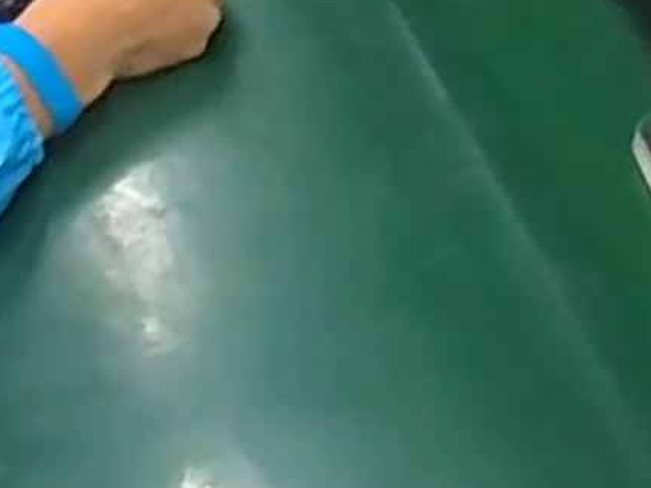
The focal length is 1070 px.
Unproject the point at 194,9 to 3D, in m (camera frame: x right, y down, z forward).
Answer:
(-0.077, -0.140, 0.648)

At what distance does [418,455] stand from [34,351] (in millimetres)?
191

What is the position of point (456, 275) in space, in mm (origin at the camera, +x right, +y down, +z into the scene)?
(70, 17, 565)

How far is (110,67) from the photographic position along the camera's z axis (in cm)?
62.1

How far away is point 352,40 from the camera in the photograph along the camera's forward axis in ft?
2.237

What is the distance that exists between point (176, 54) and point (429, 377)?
26.3 cm

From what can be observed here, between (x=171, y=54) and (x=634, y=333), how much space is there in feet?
1.043

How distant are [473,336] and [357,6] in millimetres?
268

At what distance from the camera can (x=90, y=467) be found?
1.599ft

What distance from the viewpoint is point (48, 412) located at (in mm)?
508

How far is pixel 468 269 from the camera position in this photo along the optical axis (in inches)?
22.30

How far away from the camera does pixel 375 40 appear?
683mm

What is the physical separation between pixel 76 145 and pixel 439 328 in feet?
0.777

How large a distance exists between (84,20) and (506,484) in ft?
1.101

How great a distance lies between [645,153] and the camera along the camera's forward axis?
62.4 centimetres

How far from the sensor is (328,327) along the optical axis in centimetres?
54.4

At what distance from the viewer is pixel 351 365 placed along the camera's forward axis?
20.78 inches

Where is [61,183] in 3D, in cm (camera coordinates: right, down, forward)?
(-14.4, -3.4, 60.9)
